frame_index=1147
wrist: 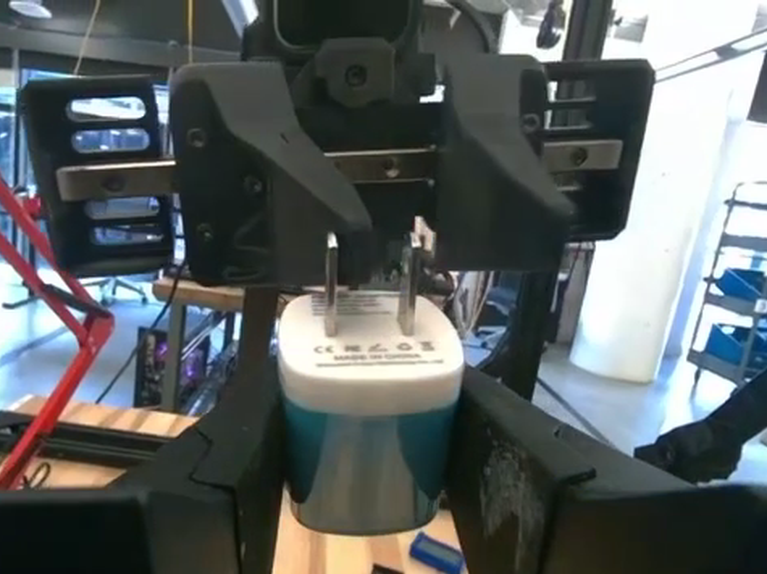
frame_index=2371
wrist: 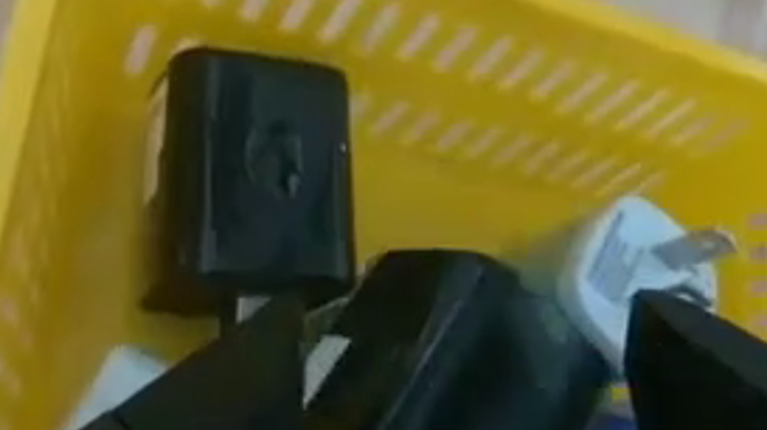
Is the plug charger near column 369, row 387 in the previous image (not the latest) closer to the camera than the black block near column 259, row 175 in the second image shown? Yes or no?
Yes
